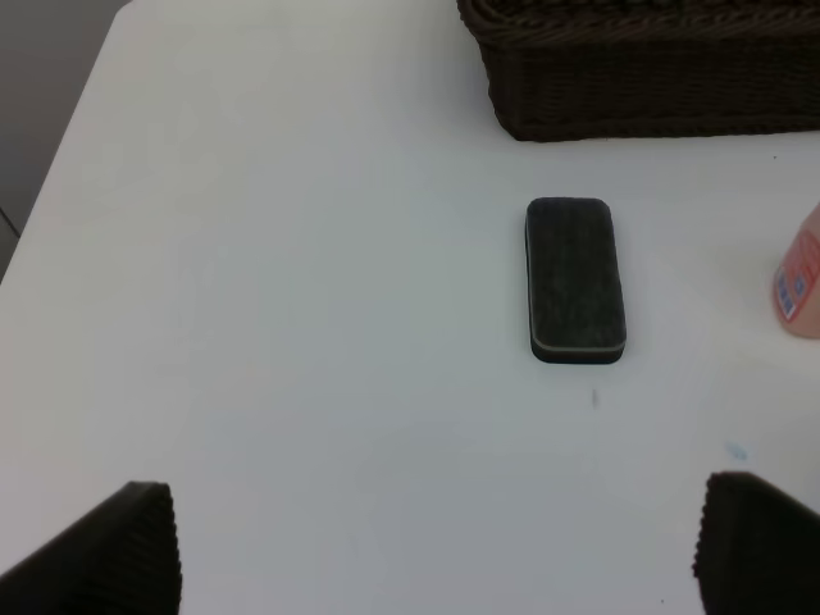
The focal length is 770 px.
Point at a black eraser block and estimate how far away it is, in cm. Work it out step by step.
Location: (575, 281)
Endpoints: (528, 283), (619, 278)
Size in pixels = √((619 − 528)² + (283 − 278)²) = 91 px
True size ≈ 5.1 cm
Depth = focal length × true size / size in pixels = 770 × 5.1 / 91 = 43.2 cm
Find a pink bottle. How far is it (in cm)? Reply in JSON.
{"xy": [801, 274], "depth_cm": 40.8}
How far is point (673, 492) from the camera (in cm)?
38.2
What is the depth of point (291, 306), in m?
0.45
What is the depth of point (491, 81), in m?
0.50
